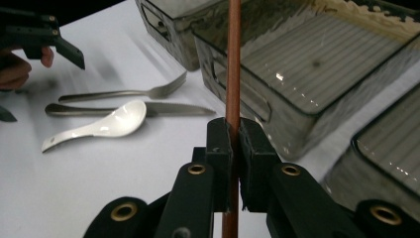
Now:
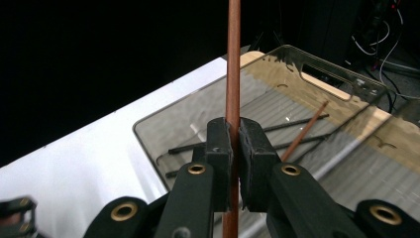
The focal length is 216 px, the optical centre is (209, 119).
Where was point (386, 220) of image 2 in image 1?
on the gripper
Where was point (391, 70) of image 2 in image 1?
hidden
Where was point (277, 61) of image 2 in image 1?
out of view
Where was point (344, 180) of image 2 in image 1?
[293, 29]
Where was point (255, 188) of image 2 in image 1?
on the gripper
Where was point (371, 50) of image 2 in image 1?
out of view
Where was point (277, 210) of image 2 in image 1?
on the gripper
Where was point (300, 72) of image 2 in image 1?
out of view
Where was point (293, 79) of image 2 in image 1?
out of view
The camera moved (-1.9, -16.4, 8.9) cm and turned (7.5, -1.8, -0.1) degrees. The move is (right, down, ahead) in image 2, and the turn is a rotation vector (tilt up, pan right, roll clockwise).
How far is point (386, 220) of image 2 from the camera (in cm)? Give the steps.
Match in image 1: it moves with the camera, so can't triangulate
Depth by eye ≈ 5.2 cm
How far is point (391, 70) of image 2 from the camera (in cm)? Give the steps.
Match in image 1: hidden, so can't triangulate
Depth by eye ≈ 132.6 cm
